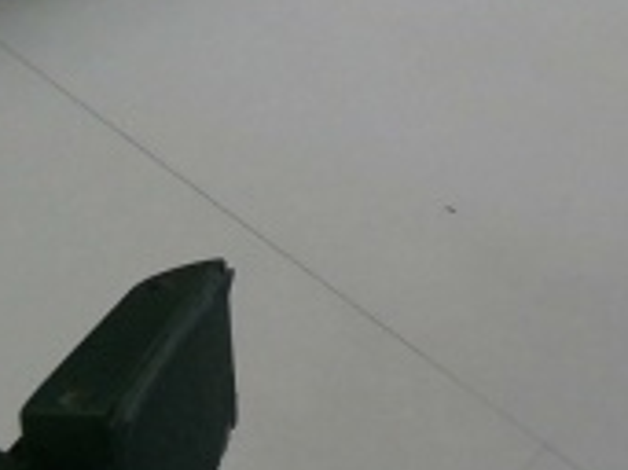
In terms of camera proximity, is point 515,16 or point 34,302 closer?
point 34,302

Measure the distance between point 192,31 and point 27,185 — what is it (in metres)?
0.089

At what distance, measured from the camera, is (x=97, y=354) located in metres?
0.079

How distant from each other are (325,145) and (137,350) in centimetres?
18.2

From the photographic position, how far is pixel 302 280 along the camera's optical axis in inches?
8.60

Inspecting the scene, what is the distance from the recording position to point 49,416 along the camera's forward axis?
2.70 inches

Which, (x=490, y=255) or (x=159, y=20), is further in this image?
(x=159, y=20)

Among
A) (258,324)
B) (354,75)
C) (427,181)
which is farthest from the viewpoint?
(354,75)

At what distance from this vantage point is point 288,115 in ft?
0.877

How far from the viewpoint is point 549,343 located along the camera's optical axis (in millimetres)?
193

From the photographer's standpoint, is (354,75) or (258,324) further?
(354,75)

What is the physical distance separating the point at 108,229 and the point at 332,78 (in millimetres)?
91

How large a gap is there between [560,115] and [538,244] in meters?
0.056

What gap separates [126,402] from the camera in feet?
0.231

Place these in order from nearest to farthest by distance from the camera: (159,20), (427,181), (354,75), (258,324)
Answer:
(258,324) → (427,181) → (354,75) → (159,20)

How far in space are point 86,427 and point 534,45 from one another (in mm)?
244

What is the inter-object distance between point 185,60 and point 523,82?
12.0cm

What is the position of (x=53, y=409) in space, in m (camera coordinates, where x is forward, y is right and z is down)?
(0.069, -0.021, 0.015)

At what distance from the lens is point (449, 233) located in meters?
0.223

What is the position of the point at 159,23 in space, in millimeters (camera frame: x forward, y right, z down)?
(314, -57, -79)

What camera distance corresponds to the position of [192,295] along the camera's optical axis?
0.301 feet

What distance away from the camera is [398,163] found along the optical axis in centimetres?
24.5

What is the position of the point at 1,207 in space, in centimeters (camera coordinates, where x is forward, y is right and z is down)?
(25.5, -9.3, -0.8)
